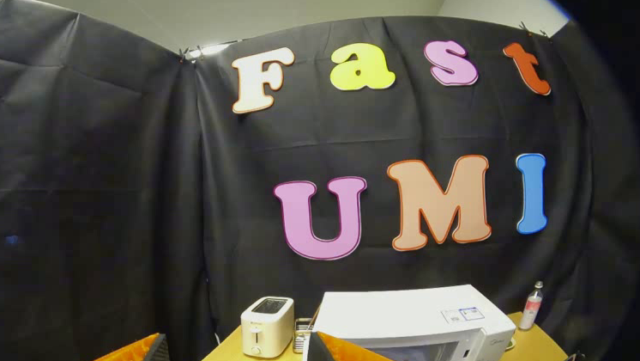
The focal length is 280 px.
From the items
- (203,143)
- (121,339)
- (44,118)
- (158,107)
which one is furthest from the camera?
(203,143)

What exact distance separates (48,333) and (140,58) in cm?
101.4

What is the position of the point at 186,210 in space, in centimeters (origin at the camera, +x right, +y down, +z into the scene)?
(-47.6, 11.6, 89.3)

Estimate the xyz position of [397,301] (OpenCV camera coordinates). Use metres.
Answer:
(0.197, 0.297, 0.561)

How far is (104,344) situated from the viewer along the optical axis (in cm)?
41.2

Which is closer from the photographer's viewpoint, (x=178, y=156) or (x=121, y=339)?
(x=121, y=339)

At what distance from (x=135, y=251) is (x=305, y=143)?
672 mm

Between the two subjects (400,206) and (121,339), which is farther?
(400,206)

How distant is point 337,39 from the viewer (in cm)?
95.7

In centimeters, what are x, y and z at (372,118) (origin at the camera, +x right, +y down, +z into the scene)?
(18.7, -23.7, 90.0)

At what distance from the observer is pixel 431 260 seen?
2.670 ft

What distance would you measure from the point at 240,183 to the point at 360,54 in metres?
0.720

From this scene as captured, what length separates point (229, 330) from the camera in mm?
903

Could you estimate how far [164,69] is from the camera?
34.19 inches

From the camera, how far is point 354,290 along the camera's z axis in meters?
0.841

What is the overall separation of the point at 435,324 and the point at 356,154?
618 mm

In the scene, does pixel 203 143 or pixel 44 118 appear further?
pixel 203 143

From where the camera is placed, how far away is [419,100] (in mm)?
881

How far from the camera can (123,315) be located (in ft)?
1.684

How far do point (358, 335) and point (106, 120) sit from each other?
0.856 m

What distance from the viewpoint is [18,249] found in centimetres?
27.5

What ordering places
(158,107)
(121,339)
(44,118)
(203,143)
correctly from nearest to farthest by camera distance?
1. (44,118)
2. (121,339)
3. (158,107)
4. (203,143)

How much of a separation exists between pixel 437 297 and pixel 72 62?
116.4 cm
